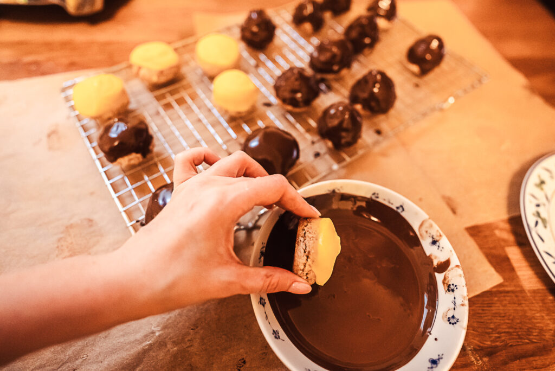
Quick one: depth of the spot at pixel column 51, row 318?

About 182 millimeters.

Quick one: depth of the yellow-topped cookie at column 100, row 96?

About 340 millimeters.

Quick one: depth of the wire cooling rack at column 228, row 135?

About 362 millimeters.

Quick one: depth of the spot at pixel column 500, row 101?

About 415 millimeters.

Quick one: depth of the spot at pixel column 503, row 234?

About 328 millimeters.

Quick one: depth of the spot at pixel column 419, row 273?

About 264 millimeters.

